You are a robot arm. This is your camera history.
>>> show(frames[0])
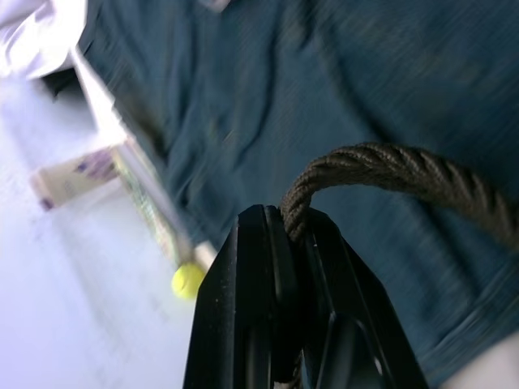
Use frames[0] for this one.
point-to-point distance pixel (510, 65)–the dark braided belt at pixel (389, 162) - 6.7 cm
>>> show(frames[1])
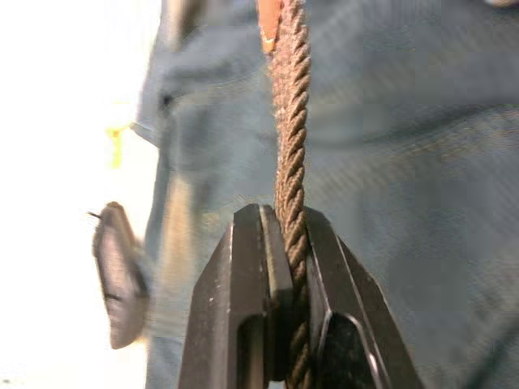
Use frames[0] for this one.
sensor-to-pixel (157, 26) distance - 28.7 cm
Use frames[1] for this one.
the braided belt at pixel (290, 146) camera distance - 7.8 cm
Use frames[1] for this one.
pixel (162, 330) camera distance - 23.7 cm
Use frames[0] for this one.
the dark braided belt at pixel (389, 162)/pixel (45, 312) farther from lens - pixel (45, 312)
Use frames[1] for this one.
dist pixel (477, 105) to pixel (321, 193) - 7.4 cm
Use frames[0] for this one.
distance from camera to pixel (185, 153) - 34.3 cm
